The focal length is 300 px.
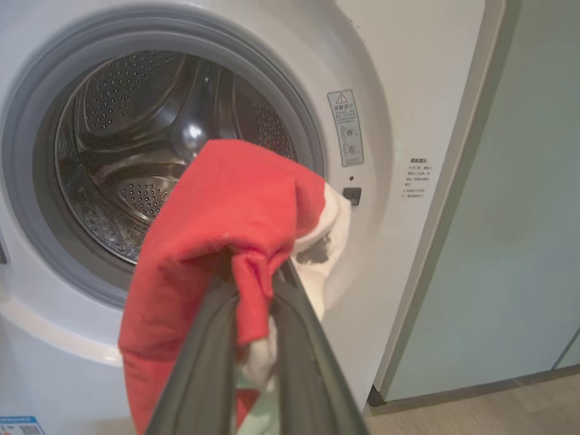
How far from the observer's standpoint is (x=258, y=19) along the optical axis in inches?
9.92

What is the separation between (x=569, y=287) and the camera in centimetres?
53.6

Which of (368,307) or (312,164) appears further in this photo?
(368,307)

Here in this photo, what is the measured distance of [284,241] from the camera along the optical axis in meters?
0.087

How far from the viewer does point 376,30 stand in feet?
0.866

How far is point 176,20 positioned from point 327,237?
0.796ft

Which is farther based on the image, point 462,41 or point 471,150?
point 471,150

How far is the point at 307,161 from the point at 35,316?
0.379m

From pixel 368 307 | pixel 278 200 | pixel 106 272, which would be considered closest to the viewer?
pixel 278 200

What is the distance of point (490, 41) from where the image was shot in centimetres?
30.2

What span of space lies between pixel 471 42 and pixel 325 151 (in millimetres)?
171

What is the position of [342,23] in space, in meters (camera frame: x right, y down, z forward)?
(0.046, -0.170, 0.259)

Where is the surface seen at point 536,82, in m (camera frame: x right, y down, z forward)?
(0.270, -0.148, 0.333)

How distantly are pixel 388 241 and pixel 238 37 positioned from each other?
11.05 inches

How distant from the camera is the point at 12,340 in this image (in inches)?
13.14

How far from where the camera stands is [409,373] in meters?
0.535

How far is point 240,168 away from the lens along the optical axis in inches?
3.90

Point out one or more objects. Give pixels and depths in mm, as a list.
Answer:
- clothes [237, 199]: 89 mm
